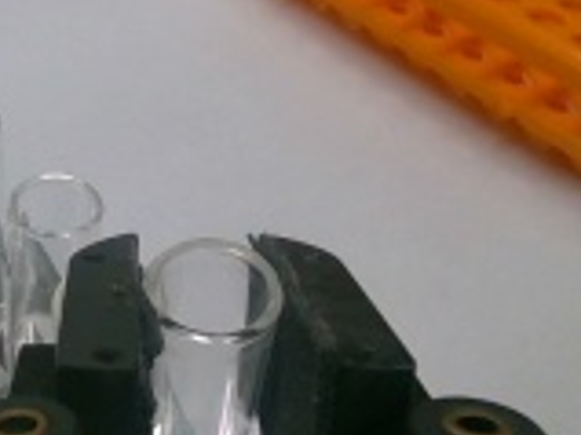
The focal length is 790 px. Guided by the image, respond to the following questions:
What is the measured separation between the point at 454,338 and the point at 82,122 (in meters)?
0.166

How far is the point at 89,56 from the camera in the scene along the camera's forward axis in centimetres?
35.9

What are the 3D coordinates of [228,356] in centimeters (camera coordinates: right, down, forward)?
(-0.7, 1.6, 9.0)

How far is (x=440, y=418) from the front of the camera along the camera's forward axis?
0.254 feet

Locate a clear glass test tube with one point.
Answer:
(206,385)

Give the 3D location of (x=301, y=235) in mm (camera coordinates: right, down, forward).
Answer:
(3, 7, 300)

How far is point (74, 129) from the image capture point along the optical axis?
1.043 ft

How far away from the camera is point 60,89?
336mm

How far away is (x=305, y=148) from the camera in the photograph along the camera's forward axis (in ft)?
1.116

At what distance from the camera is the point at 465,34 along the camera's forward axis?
14.93 inches

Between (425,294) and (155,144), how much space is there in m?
0.120

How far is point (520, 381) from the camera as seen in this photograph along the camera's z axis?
27.0cm

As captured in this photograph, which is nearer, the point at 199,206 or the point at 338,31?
the point at 199,206

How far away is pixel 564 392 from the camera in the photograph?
271 millimetres

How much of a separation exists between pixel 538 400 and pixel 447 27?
188 millimetres

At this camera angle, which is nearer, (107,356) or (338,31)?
(107,356)

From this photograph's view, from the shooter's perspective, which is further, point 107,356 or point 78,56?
point 78,56

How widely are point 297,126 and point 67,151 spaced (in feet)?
0.329
